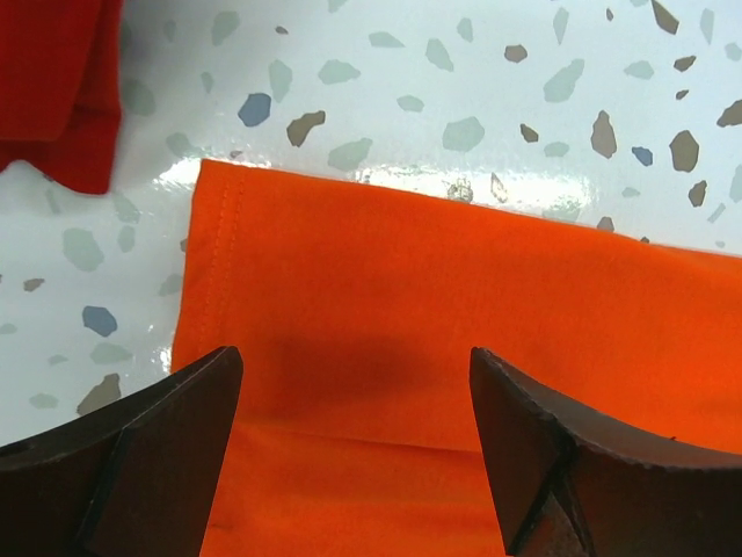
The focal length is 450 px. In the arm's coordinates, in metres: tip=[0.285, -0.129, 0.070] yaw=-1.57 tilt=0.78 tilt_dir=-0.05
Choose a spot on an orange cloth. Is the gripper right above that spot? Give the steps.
Orange cloth: pixel (354, 293)
Spot straight below the gripper: (351, 332)
Gap right in the image ≈ 0.001 m
Gap up in the image ≈ 0.017 m
Image right, in the arm's axes = (cos(yaw), sin(yaw)) = (cos(-1.57), sin(-1.57)) = (0.001, -1.000)
Image up, in the arm's axes = (-sin(yaw), cos(yaw)) = (1.000, 0.001)
Move = gap right · image right + gap up · image up = 0.001 · (0.001, -1.000) + 0.017 · (1.000, 0.001) = (0.017, -0.001) m
New position = tip + move = (0.285, -0.129) + (0.017, -0.001) = (0.302, -0.130) m
Distance to move = √(0.017² + (-0.001)²) = 0.017 m
Lined up (within 0.02 m)? 0.017 < 0.02, so yes
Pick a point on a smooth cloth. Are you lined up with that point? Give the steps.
Smooth cloth: pixel (60, 109)
Spot straight below the gripper: (351, 332)
Gap right in the image ≈ -0.091 m
Gap up in the image ≈ 0.078 m
Image right, in the arm's axes = (cos(yaw), sin(yaw)) = (cos(-1.57), sin(-1.57)) = (0.001, -1.000)
Image up, in the arm's axes = (-sin(yaw), cos(yaw)) = (1.000, 0.001)
Move = gap right · image right + gap up · image up = -0.091 · (0.001, -1.000) + 0.078 · (1.000, 0.001) = (0.078, 0.091) m
New position = tip + move = (0.285, -0.129) + (0.078, 0.091) = (0.363, -0.038) m
Distance to move = √(0.078² + 0.091²) = 0.120 m
Lined up (within 0.02 m)? 0.120 ≥ 0.02, so no
